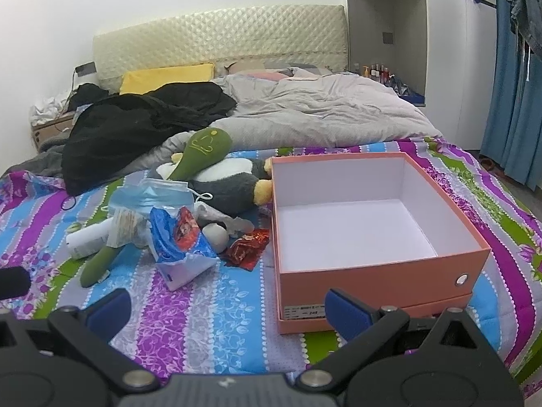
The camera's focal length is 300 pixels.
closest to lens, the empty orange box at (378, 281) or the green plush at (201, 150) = the empty orange box
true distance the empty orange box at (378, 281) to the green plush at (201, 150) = 45cm
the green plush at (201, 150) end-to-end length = 14cm
